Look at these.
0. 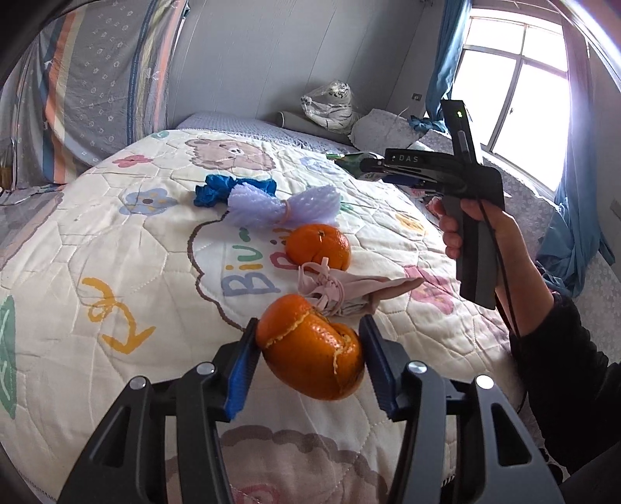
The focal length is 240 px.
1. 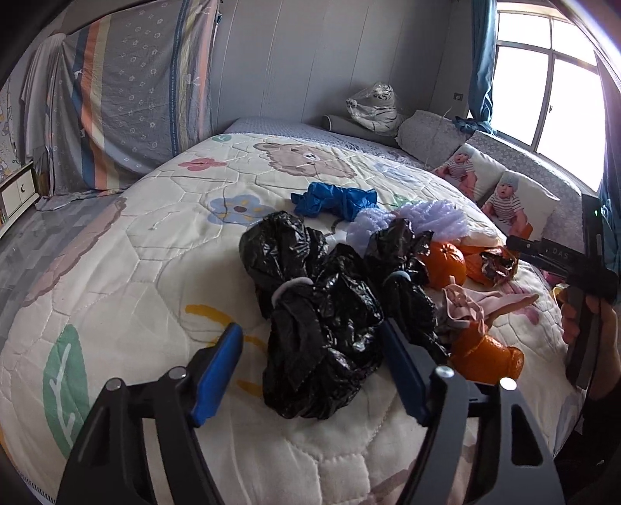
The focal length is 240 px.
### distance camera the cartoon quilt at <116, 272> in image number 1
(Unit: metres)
Maybe 0.151m.

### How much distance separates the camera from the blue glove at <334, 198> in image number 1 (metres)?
About 0.273m.

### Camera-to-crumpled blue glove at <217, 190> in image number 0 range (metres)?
It's about 0.273m away.

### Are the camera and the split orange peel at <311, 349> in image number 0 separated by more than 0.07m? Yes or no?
Yes

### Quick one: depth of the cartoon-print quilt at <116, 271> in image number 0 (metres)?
That's 0.152m.

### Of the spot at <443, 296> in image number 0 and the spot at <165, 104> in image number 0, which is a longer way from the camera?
The spot at <165, 104> in image number 0, it's more distant.

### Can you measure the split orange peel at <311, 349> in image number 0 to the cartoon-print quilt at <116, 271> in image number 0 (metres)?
Estimated: 0.177m.

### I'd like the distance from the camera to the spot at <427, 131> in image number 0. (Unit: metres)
Roughly 1.482m.

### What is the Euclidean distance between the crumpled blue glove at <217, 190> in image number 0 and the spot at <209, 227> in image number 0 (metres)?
My estimate is 0.066m.

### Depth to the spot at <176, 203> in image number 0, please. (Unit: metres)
0.261m.

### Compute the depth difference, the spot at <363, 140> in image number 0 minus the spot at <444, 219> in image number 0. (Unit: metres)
About 1.735m further away.

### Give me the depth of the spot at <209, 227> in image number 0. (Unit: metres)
Its depth is about 0.237m.

